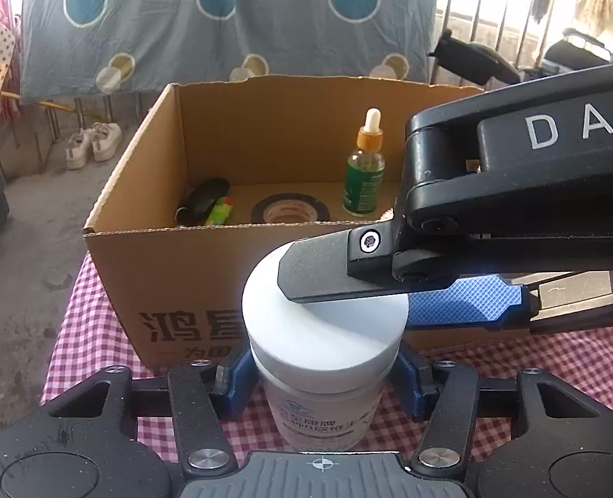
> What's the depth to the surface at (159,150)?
27.1 cm
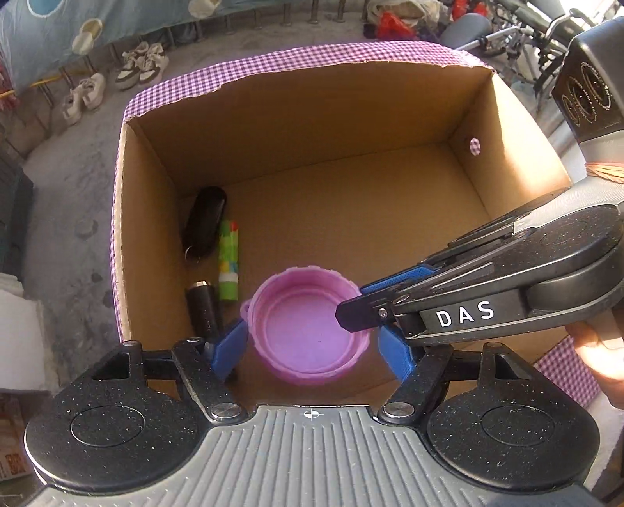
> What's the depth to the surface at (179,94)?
29.1 cm
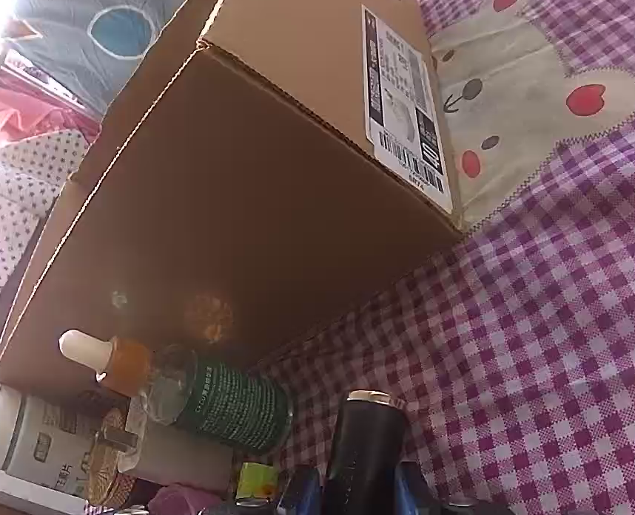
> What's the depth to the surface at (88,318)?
22.9 cm
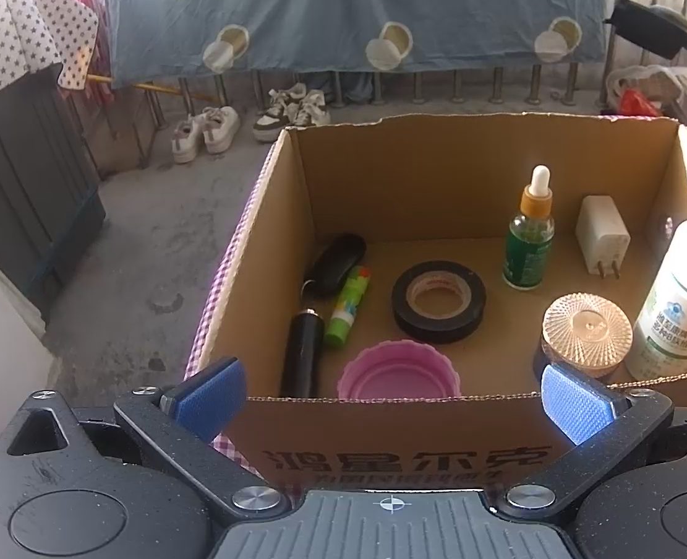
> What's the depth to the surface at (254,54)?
140.5 cm
